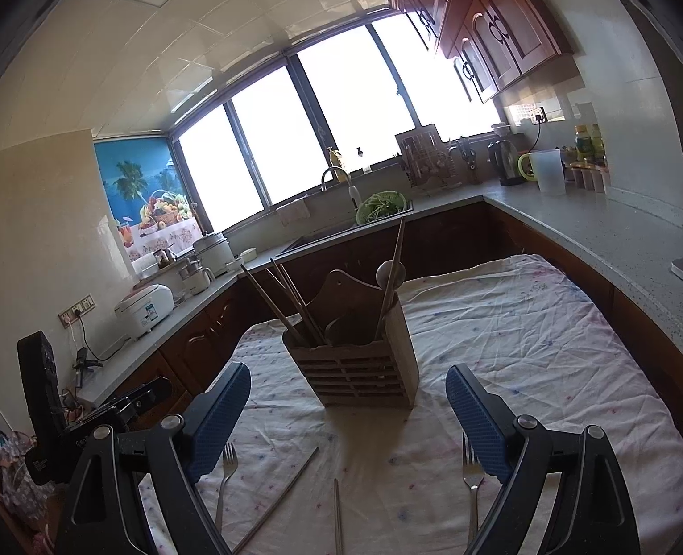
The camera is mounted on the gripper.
Operator: Give the depth of pixel (288, 101) relative to the camera. (Unit: metres) Round it. Leave out the unit.
Robot: 1.8
Operator: Tell me the distance between pixel (178, 204) and pixel (513, 167). (Unit: metres) Round it. Leave out the unit.
Robot: 2.5
Operator: Which sits closer to the camera, pixel (178, 204) or pixel (424, 64), in this frame?
Robot: pixel (424, 64)
Operator: Please tell me the depth of pixel (394, 420) as seen from the camera. (Unit: metres) Round it. Leave out the unit.
Robot: 0.3
Operator: Estimate the camera's range to pixel (452, 160). (Unit: metres) Round it. Leave out the unit.
Robot: 1.4
Operator: Tell me how far into the scene pixel (513, 167) sits, measured from the camera. (Unit: metres) Round it. Leave out the unit.
Robot: 1.1
Operator: Checking: how far is pixel (365, 264) from my camera right now in metres? Round it. Leave out the unit.
Robot: 1.4
